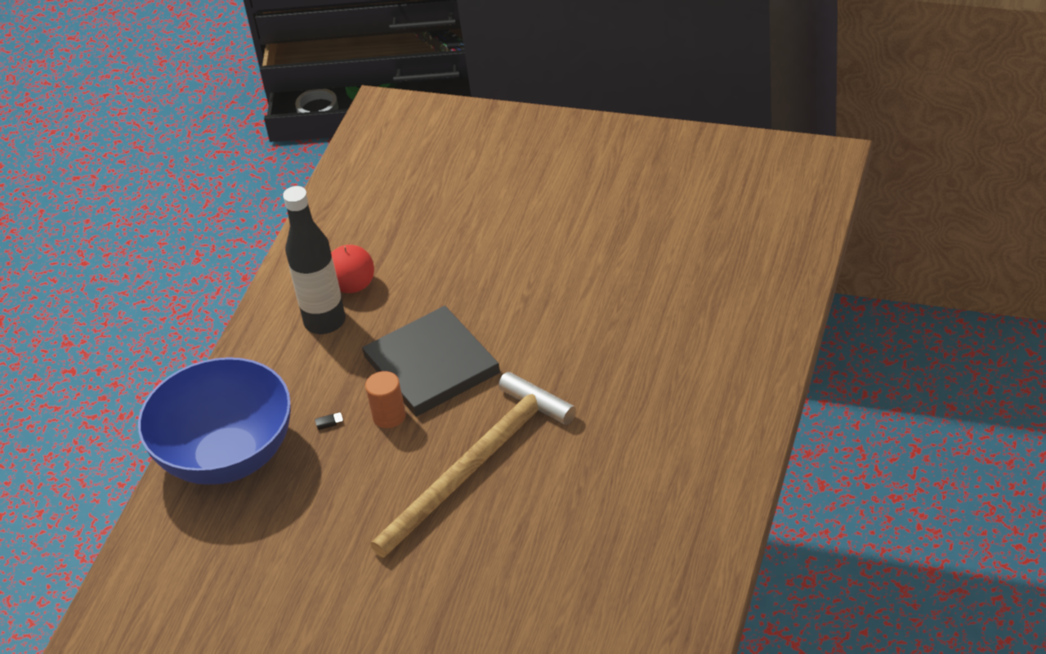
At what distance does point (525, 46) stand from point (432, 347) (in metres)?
0.814

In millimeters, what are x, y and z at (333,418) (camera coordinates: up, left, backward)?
(-120, 251, -2617)

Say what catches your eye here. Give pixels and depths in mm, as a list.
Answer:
- bottle (311, 267): 2661 mm
- hammer (476, 456): 2524 mm

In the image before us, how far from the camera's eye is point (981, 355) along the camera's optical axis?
12.286 feet

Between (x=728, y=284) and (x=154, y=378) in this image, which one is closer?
(x=728, y=284)

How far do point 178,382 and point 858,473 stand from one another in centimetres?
143.4

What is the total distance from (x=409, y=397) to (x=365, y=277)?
0.771 ft

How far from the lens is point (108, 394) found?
12.814 ft

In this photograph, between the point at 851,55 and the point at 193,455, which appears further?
the point at 851,55

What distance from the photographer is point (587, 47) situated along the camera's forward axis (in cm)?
327.3

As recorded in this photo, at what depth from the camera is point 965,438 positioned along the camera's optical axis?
3.601 meters

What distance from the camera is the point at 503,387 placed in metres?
2.616

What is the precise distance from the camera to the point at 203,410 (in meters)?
2.638

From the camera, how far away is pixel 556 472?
8.273 ft

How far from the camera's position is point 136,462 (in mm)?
3766

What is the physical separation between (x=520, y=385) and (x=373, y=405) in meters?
0.196

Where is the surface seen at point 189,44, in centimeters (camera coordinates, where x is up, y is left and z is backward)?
(67.4, 79.5, -472.9)

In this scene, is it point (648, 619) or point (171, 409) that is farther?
point (171, 409)
